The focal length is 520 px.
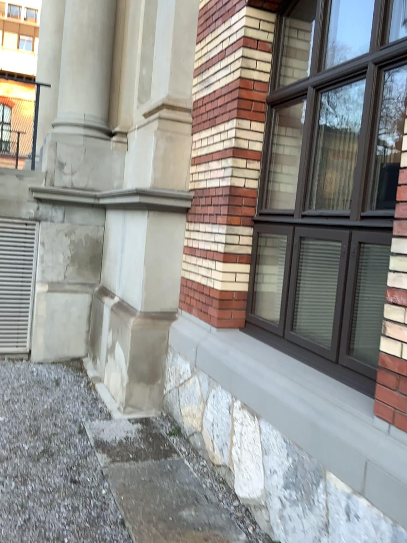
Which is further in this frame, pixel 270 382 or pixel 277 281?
pixel 277 281

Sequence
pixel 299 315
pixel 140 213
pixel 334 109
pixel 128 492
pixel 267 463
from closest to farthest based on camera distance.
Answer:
1. pixel 267 463
2. pixel 128 492
3. pixel 299 315
4. pixel 334 109
5. pixel 140 213

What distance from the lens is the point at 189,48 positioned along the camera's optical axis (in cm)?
444

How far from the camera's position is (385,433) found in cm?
219

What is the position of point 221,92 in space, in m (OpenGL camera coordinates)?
(0.14, 1.39, -4.03)

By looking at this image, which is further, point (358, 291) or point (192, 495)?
point (192, 495)

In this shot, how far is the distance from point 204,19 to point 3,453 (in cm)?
375

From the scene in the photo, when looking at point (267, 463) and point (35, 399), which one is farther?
point (35, 399)

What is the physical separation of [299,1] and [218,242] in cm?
177

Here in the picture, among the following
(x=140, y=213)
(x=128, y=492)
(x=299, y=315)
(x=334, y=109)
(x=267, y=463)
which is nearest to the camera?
(x=267, y=463)

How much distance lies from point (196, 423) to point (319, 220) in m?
1.71

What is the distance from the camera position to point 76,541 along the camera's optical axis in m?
2.68

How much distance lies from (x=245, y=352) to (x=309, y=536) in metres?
1.13

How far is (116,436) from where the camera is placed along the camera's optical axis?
3.95m

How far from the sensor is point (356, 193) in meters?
2.88

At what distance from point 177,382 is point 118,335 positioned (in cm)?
81

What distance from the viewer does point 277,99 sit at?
3.72 metres

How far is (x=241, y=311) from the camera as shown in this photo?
12.9 ft

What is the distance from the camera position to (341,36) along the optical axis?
4567 millimetres

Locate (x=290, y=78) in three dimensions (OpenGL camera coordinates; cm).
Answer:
(64, 142, -381)

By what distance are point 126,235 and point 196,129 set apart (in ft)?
3.84

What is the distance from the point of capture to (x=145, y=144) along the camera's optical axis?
477 centimetres

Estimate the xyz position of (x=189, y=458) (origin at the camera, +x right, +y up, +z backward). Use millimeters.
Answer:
(-96, -1281, -3635)
